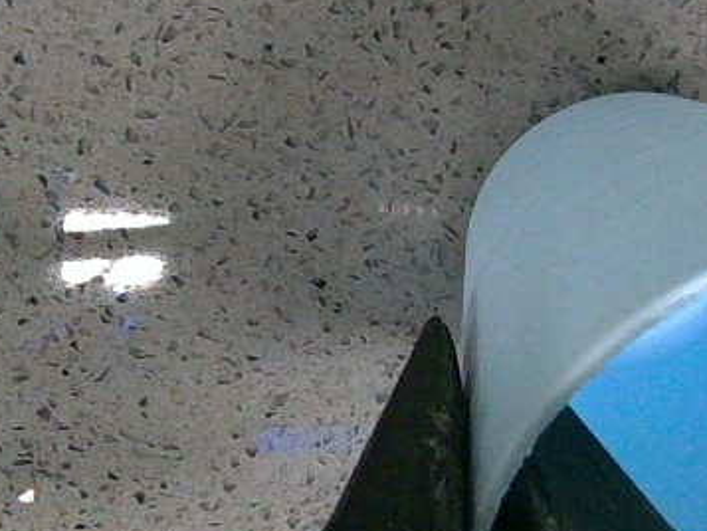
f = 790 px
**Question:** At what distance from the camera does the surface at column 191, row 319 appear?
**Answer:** 14.8 centimetres

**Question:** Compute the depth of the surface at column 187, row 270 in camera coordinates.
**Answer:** 14.6 centimetres

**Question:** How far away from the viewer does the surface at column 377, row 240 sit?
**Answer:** 14.9 centimetres

